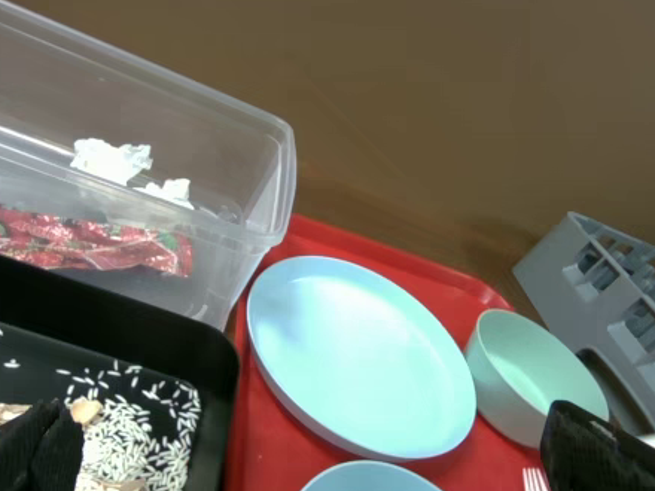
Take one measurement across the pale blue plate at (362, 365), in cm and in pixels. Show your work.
Physical size: about 18.0 cm
Edges: (267, 269), (447, 449)
Size in the image = sqrt((447 - 267)^2 + (449 - 269)^2) = 255 px
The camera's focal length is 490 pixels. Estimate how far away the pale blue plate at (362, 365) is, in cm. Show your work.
Distance from the camera = focal length * physical size / size in the image = 490 * 18.0 / 255 = 34.6 cm
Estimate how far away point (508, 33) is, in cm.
53.3
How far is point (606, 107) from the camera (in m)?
0.588
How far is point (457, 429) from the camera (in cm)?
33.0
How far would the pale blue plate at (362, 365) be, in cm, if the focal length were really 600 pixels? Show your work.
Distance from the camera = focal length * physical size / size in the image = 600 * 18.0 / 255 = 42.4 cm
